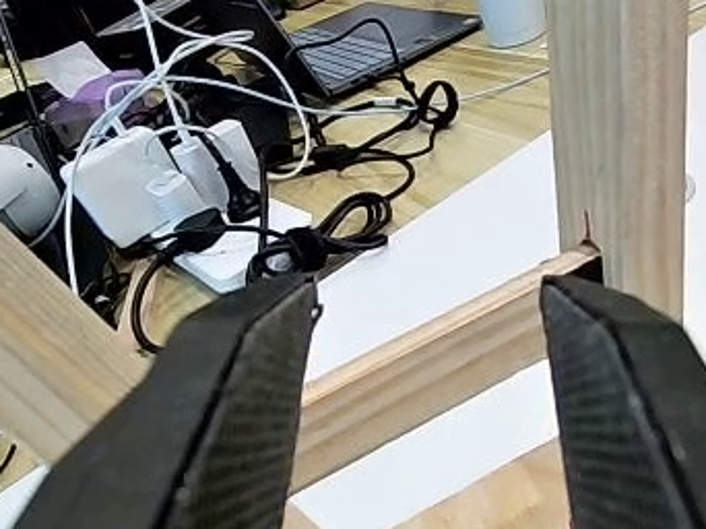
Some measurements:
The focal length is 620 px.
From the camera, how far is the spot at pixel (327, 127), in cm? From where the picture was taken, the spot at pixel (327, 127) is about 70.5 cm away.
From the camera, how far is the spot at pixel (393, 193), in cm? From where the picture was taken, the spot at pixel (393, 193) is about 53.0 cm away.
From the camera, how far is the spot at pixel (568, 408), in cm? From where the picture was taken, the spot at pixel (568, 408) is about 8.5 cm away.
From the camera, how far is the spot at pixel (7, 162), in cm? From where the picture was taken, the spot at pixel (7, 162) is about 58.5 cm away.
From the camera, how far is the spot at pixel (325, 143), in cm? From where the picture was taken, the spot at pixel (325, 143) is about 66.7 cm away.
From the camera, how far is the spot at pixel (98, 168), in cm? From where the picture was taken, the spot at pixel (98, 168) is about 51.9 cm away.
